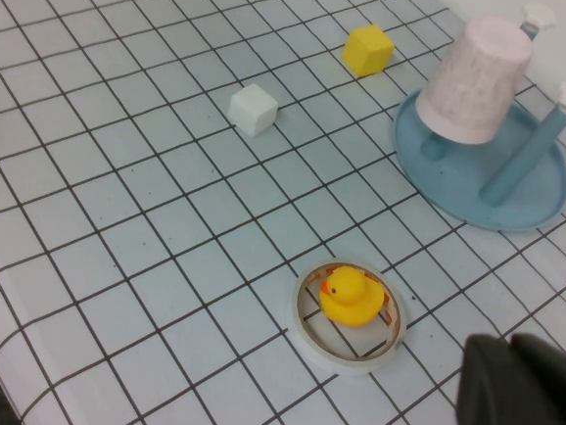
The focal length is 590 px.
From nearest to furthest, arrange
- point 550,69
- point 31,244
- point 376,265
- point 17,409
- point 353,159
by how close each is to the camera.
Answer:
point 17,409, point 31,244, point 376,265, point 353,159, point 550,69

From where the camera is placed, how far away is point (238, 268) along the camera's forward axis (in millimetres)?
476

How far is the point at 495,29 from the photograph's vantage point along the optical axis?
1.595 feet

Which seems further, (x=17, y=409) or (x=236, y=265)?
(x=236, y=265)

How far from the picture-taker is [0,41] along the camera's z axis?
0.554 m

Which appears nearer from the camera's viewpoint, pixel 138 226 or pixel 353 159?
pixel 138 226

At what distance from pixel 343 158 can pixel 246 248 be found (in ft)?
0.476

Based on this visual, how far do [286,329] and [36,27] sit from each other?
382 mm

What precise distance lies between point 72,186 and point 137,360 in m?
0.160

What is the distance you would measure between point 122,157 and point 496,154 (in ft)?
1.226

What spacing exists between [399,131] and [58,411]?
1.312 ft

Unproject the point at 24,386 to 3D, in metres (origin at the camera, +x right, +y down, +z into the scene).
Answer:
(-0.174, 0.117, 0.396)

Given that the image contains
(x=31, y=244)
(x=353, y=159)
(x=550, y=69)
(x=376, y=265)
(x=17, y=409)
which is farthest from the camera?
(x=550, y=69)

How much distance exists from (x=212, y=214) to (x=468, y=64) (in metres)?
0.242

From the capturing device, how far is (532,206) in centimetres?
58.5

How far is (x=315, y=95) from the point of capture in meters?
0.611

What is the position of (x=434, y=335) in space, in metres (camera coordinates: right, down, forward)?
(0.122, 0.099, 0.483)

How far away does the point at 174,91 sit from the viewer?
571 millimetres

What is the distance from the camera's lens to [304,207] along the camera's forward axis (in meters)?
0.525

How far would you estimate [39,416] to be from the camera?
38.7 centimetres

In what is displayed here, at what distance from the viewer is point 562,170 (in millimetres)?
620

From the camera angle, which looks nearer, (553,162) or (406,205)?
(406,205)

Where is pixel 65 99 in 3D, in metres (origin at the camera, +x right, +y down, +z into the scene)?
(-0.197, -0.103, 0.534)
